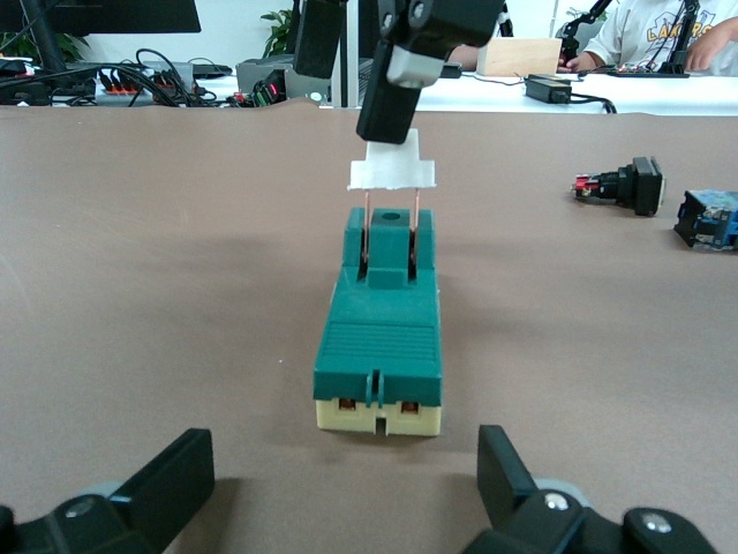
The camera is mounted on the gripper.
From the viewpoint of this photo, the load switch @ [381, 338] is 16.1 centimetres away.
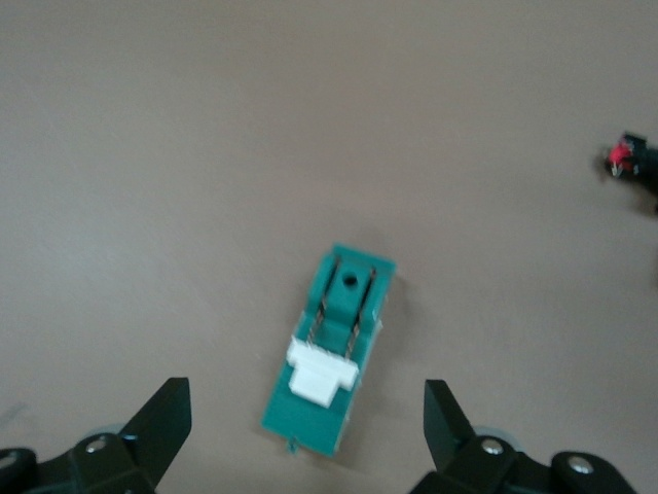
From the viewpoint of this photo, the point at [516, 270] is 27.7 centimetres away.
